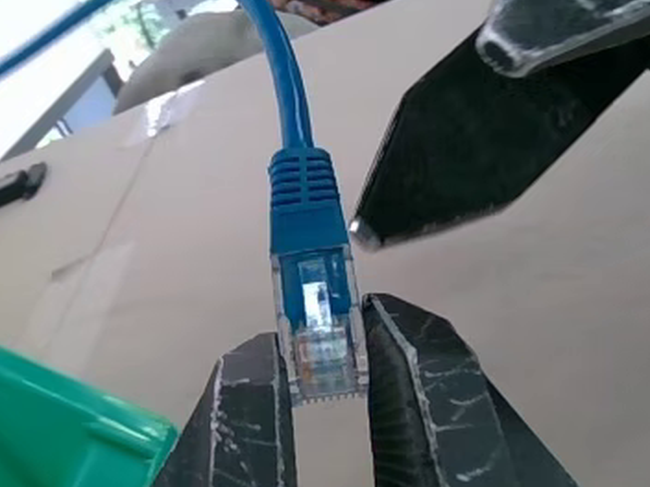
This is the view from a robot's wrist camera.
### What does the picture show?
Dark, scuffed gripper fingers hold the clear connector of a blue cable above a pale surface, with a green object at the lower left and another dark pointed tool at the upper right.

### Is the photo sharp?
It's a little soft and grainy, with an overexposed patch at the top left.

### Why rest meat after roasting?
Resting lets the juices settle back through the meat, so less runs out when it's cut.

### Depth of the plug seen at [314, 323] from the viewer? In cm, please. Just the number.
10.1

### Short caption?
A gripper holds a blue network cable by its clear plug.

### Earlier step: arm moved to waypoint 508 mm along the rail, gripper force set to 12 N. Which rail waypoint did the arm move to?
The arm moved to the 508 mm waypoint.

